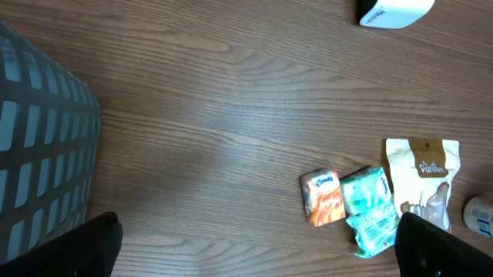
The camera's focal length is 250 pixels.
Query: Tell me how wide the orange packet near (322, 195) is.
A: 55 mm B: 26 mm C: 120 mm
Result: A
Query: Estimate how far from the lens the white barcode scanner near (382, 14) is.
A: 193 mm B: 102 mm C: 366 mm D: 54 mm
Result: C
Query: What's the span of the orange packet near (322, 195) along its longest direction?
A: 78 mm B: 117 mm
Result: A
